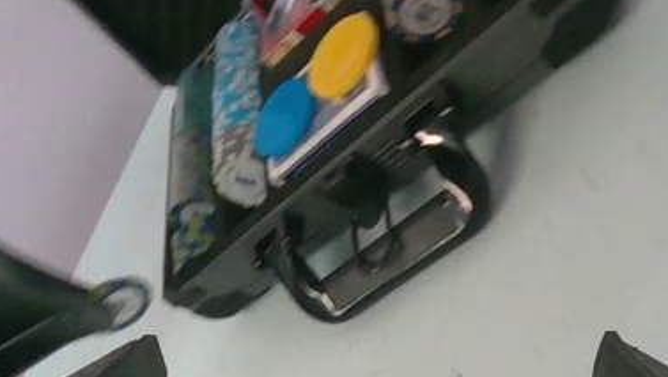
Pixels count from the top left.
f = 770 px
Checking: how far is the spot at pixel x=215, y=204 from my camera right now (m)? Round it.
roughly 0.50 meters

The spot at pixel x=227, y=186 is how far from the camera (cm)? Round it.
roughly 49 centimeters

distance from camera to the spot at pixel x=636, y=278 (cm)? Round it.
roughly 30 centimeters

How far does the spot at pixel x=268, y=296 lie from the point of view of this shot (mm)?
roughly 508 millimeters

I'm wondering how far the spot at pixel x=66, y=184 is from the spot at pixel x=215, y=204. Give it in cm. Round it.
roughly 43 centimeters

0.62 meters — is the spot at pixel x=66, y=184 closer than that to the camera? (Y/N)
N

